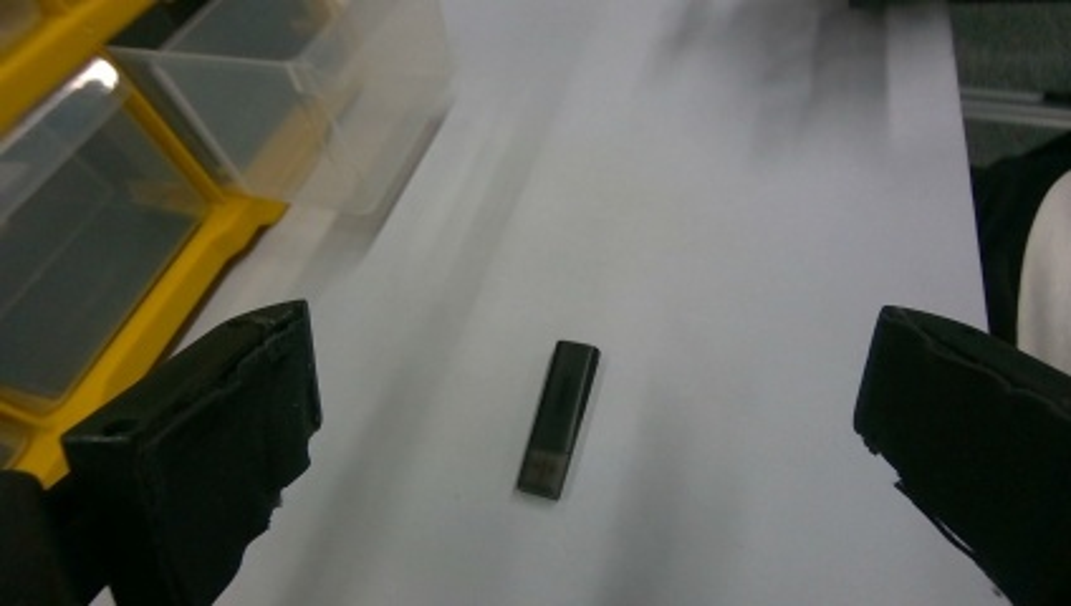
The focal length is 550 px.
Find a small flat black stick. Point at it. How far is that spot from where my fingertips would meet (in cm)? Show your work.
Where the fingertips would meet: at (582, 339), depth ≈ 11.4 cm
Small flat black stick: at (556, 417), depth ≈ 20.8 cm
Forward = object depth - fingertip depth = 20.8 - 11.4 = 9.4 cm
Right of the fingertips ≈ -0.2 cm
Down from the fingertips ≈ 3.6 cm
Total distance = √(forward² + right² + down²) = √(9.4² + (-0.2)² + 3.6²) = 10.1 cm
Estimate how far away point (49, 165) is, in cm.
19.1
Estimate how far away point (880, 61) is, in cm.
30.9
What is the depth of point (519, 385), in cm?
22.5
